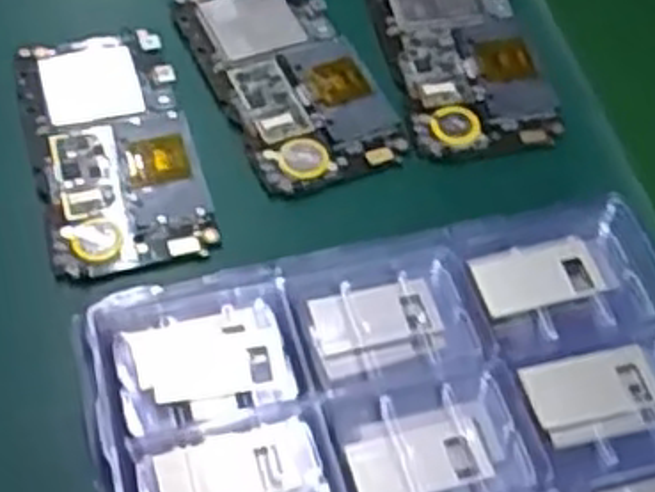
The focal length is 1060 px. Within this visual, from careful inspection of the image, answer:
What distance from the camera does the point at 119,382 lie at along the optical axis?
35.0 centimetres

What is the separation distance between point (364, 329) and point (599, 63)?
832 mm

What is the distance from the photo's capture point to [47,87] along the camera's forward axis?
1.522ft

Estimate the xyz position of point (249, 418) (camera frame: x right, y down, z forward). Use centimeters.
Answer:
(-2.5, 5.5, 34.1)

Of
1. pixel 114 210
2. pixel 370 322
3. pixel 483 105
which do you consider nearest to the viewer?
pixel 370 322

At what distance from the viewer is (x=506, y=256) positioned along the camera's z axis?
38.8 centimetres

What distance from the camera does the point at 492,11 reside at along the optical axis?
50.9 cm

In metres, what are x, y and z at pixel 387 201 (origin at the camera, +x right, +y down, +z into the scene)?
(0.025, -0.019, 0.448)

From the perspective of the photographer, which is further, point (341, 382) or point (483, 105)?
point (483, 105)

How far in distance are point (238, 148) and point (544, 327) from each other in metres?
0.16

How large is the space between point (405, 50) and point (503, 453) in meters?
0.21

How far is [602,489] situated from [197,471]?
0.13 m

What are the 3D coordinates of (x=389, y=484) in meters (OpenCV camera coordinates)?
(0.019, 0.075, 0.337)

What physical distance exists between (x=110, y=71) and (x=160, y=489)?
8.28 inches

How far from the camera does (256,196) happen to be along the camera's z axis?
440 millimetres

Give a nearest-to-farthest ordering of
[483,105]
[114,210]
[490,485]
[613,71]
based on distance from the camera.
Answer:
[490,485]
[114,210]
[483,105]
[613,71]

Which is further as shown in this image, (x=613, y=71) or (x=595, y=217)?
(x=613, y=71)

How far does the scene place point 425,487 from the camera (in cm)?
33.8

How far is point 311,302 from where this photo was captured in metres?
0.37

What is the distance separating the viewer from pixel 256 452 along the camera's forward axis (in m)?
0.34

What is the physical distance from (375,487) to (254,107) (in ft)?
0.64

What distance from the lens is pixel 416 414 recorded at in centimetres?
35.2

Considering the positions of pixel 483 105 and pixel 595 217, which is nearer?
pixel 595 217
